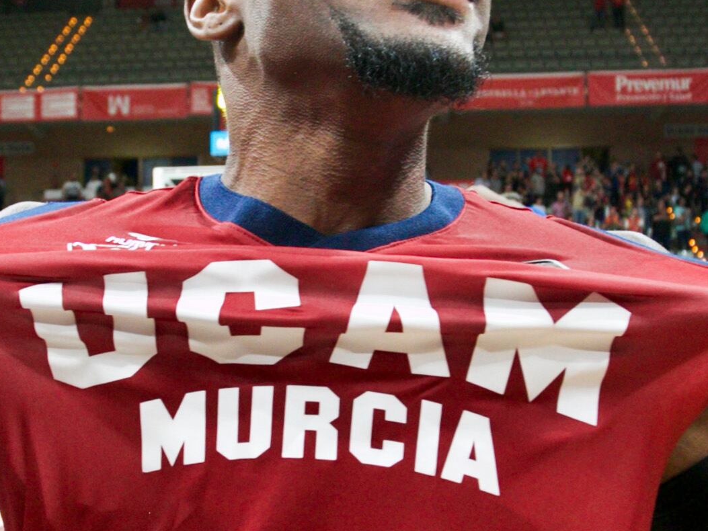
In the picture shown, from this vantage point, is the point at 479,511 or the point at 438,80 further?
the point at 438,80

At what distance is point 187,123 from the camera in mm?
25196

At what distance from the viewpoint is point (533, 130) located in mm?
25072

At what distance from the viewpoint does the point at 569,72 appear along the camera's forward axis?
880 inches

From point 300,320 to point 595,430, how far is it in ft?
1.21

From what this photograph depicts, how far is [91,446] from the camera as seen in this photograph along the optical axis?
1.30 metres

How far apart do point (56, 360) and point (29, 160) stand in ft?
85.8

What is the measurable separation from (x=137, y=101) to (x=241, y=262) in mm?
21931

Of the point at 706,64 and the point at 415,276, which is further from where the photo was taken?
the point at 706,64

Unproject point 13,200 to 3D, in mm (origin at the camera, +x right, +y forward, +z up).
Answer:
(-7930, 25753, 1516)

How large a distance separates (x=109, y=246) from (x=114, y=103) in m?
22.0

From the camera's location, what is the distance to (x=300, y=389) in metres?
1.31

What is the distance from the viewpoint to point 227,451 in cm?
128

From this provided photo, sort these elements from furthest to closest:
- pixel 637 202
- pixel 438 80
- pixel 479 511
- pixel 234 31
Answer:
pixel 637 202 → pixel 234 31 → pixel 438 80 → pixel 479 511

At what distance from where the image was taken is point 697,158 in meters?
24.5

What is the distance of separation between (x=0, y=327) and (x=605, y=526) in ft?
2.50

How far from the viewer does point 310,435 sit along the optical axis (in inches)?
50.4

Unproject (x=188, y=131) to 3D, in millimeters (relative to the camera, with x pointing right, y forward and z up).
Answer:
(-3813, 25465, 3098)

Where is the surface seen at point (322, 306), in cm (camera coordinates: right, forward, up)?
(-4, 135, -5)

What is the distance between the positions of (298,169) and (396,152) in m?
0.14

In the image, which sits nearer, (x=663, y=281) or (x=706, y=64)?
(x=663, y=281)

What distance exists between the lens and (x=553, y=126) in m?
25.1

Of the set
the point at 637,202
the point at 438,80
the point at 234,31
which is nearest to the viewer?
the point at 438,80
